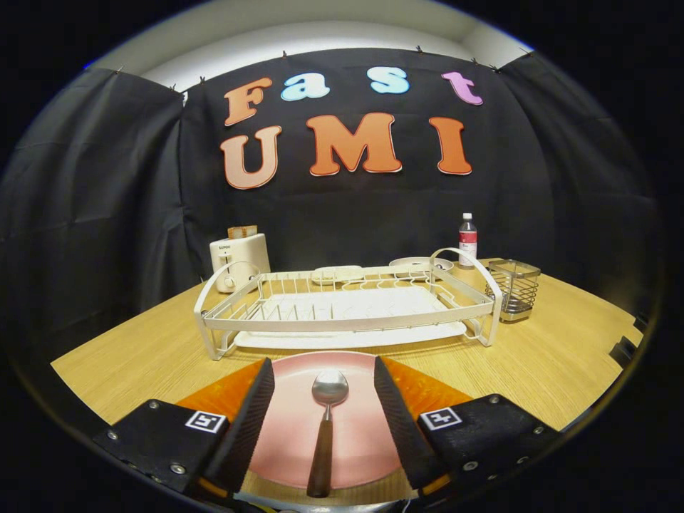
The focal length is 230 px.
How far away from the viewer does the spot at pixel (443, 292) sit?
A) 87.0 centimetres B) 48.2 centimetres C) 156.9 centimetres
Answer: B) 48.2 centimetres
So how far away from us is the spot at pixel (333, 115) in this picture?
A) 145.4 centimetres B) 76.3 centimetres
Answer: B) 76.3 centimetres
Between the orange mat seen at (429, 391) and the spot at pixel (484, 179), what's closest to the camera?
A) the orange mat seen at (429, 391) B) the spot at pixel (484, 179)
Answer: A) the orange mat seen at (429, 391)
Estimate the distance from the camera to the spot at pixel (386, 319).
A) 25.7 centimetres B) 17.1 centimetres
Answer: A) 25.7 centimetres
